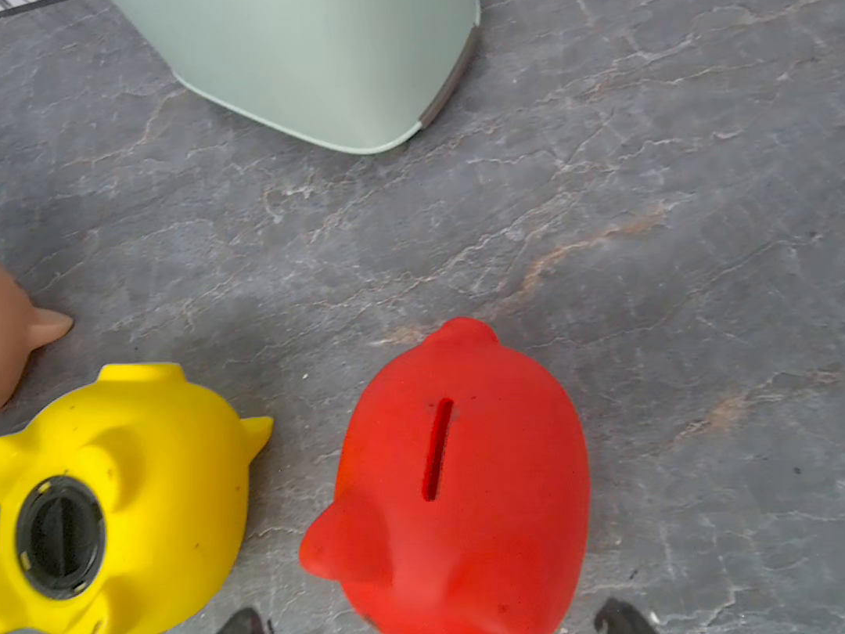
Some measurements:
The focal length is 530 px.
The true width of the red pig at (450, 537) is 10 cm.
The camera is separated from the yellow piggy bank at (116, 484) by 20 cm.
